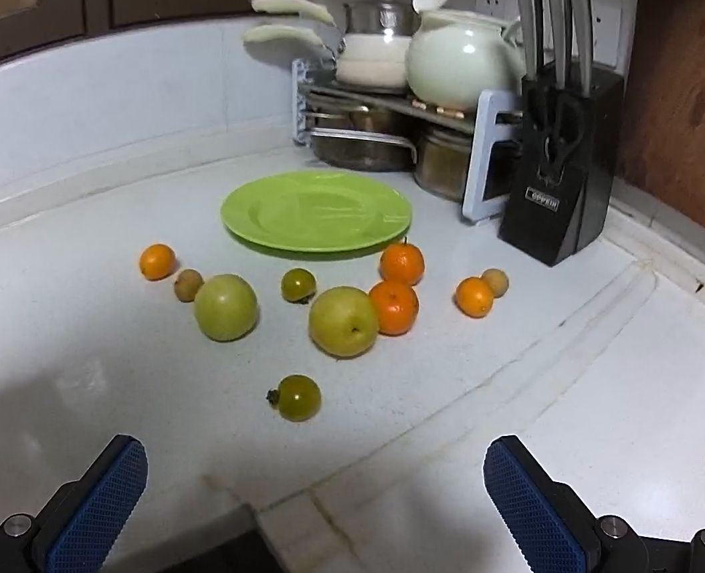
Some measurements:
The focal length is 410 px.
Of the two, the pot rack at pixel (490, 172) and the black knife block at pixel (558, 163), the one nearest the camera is the black knife block.
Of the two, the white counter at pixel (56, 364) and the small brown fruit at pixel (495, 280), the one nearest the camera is the white counter.
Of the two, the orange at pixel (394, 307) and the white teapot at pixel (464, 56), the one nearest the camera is the orange.
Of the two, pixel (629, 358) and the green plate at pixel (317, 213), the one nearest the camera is pixel (629, 358).
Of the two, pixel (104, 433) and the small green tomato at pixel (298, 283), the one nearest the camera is pixel (104, 433).
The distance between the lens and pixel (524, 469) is 3.4in.
